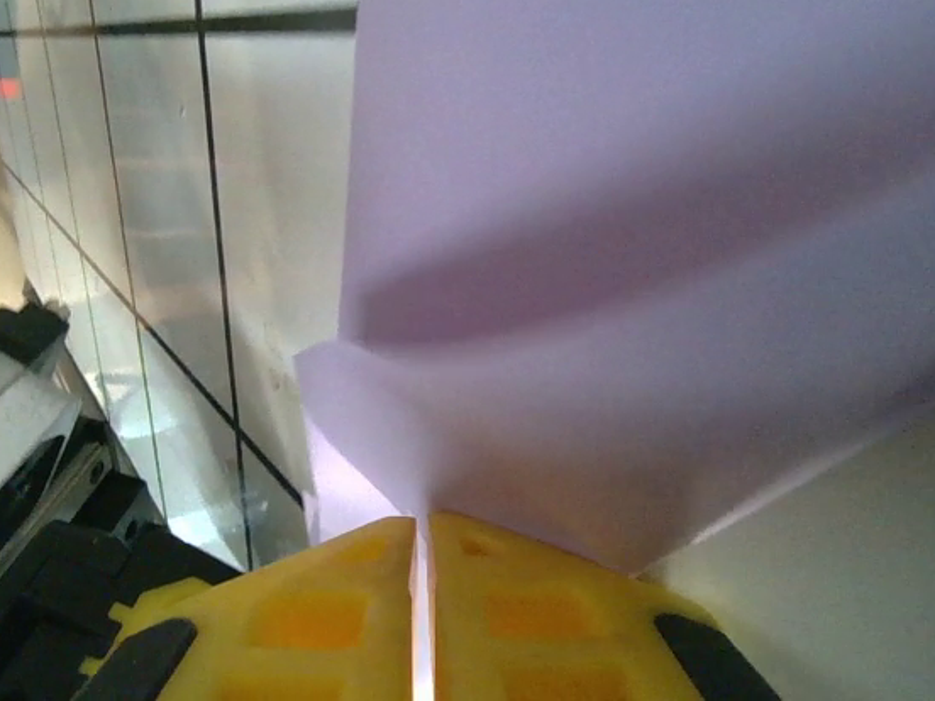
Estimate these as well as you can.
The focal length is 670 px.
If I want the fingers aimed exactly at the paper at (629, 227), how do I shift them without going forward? Right 0.019m and up 0.050m
